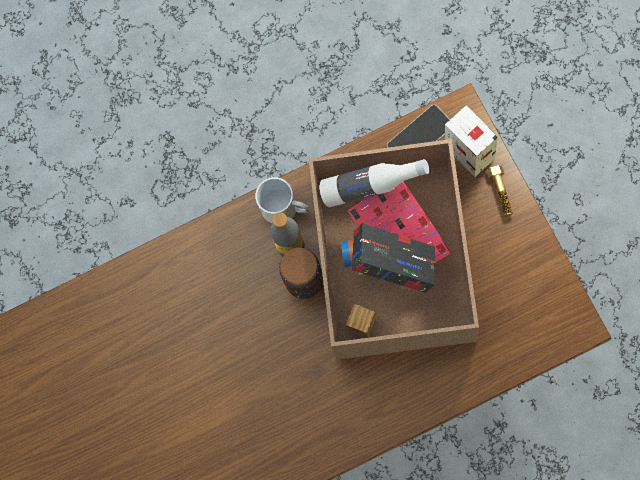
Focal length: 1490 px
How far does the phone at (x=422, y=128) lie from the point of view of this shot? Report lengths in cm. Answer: About 327 cm from the camera.
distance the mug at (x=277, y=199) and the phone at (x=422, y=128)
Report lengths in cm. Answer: Roughly 35 cm in a straight line.
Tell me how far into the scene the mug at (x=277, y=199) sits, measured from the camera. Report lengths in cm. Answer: Around 326 cm.
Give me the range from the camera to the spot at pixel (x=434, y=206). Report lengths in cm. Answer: 323 cm.
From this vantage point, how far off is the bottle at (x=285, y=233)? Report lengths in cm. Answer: Estimated at 306 cm.
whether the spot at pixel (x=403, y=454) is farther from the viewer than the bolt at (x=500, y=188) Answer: Yes.
